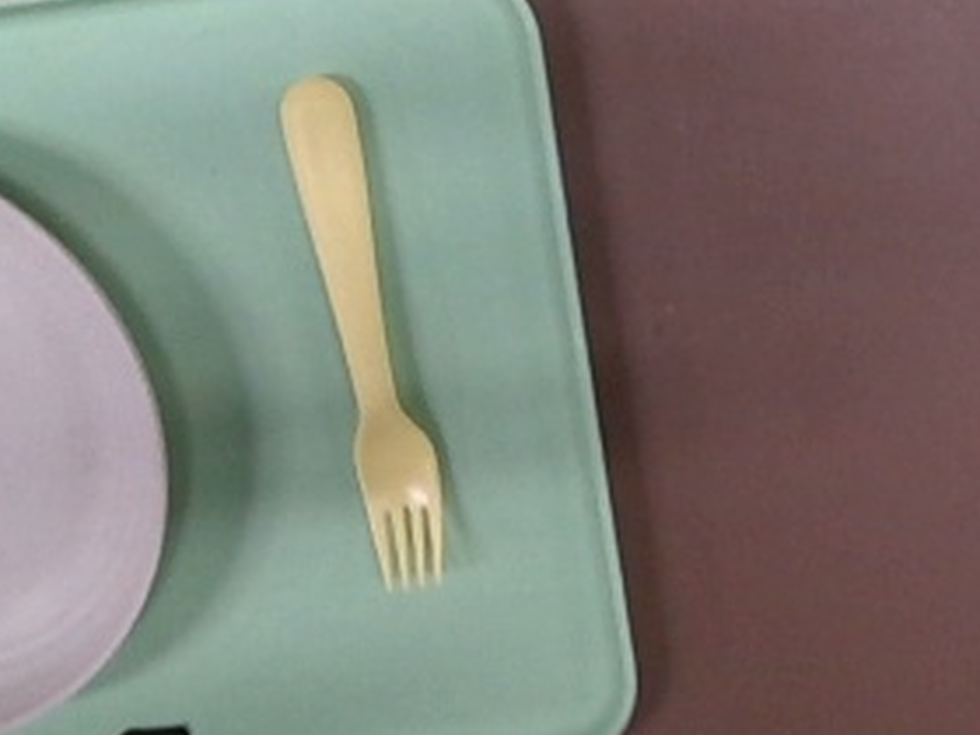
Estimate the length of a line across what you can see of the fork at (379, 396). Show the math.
True span ≈ 16.1 cm
Opposite edges: (305, 78), (424, 583)
Span in pixels = sqrt((424 - 305)^2 + (583 - 78)^2) = 519 px
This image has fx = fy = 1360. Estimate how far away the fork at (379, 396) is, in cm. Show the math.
Distance from the camera = focal length * true span / span in pixels = 1360 * 16.1 / 519 = 42.2 cm
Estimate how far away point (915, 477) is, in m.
0.41
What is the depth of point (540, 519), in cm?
42.5
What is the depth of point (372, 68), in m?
0.40
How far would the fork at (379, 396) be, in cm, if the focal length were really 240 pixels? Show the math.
Distance from the camera = focal length * true span / span in pixels = 240 * 16.1 / 519 = 7.4 cm
